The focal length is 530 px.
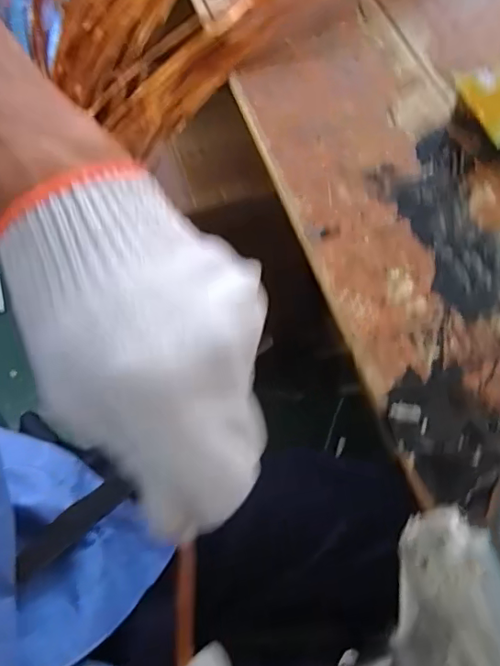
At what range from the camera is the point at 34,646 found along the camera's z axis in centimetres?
37.3

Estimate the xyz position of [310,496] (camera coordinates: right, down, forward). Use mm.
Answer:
(63, 150, 477)

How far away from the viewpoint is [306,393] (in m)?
1.115

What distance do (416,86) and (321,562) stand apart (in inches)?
16.83

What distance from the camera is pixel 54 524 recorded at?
40.7 cm

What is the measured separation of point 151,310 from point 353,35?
431 millimetres

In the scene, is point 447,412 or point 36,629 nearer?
point 447,412

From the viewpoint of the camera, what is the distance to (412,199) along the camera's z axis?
0.414 metres

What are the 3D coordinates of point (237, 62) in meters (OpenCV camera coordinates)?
(-0.003, -0.250, 0.496)

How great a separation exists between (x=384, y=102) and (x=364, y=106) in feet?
0.065

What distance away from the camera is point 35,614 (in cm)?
38.3

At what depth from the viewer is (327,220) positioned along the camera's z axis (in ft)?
1.354

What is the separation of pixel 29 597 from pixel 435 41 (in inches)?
22.95

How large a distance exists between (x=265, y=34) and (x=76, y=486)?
17.08 inches

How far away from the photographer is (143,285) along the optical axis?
0.641 feet

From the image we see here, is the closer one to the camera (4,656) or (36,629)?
(4,656)

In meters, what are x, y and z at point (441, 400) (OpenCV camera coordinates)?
(0.136, 0.047, 0.347)

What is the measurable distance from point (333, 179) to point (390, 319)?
131 millimetres

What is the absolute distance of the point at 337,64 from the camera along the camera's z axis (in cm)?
47.9

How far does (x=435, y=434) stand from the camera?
33.9cm
